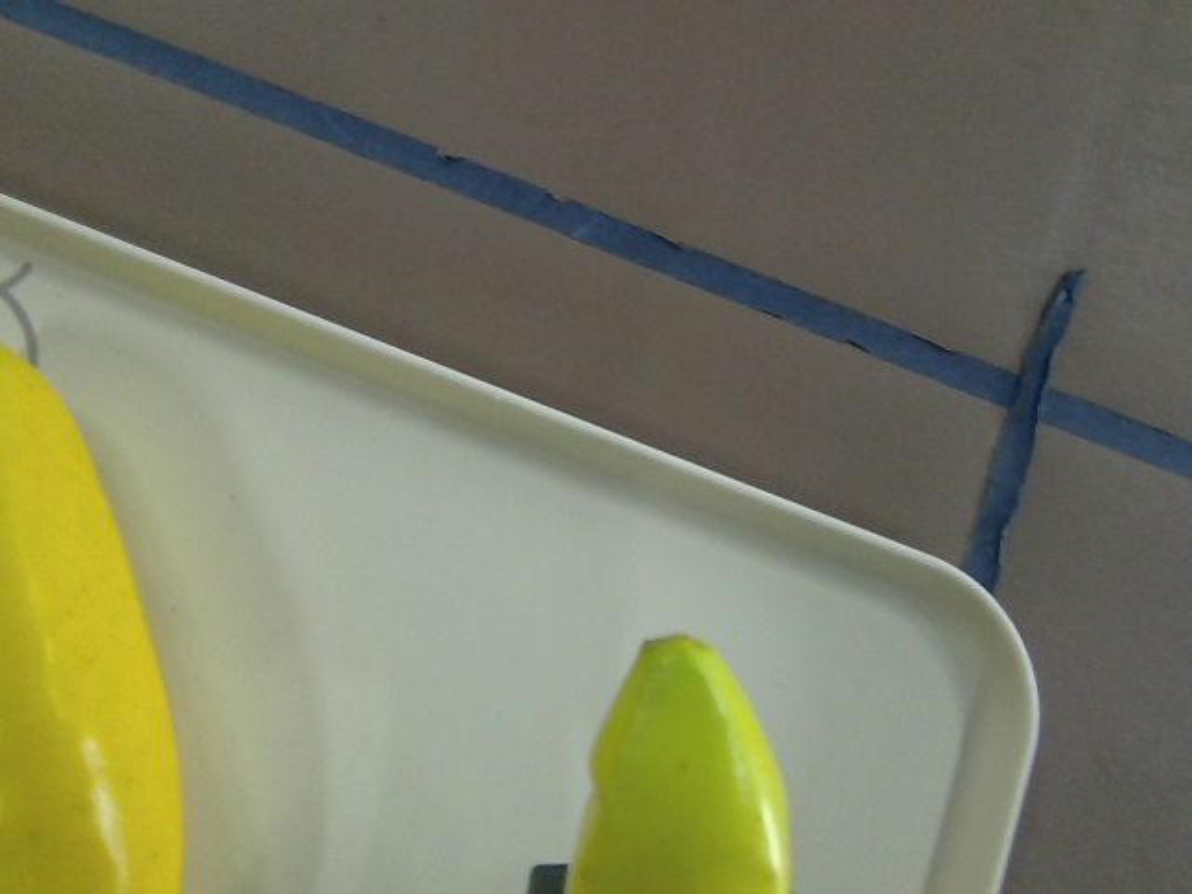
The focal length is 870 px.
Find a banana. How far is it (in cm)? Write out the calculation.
Location: (684, 818)
Edges: (591, 764), (775, 764)
Apparent size = 775 - 591 = 184 px
Actual size ≈ 2.7 cm
Depth = focal length · actual size / apparent size = 870 · 2.7 / 184 = 12.8 cm
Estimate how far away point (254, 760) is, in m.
0.198
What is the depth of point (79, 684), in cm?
16.2
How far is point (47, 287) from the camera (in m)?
0.214
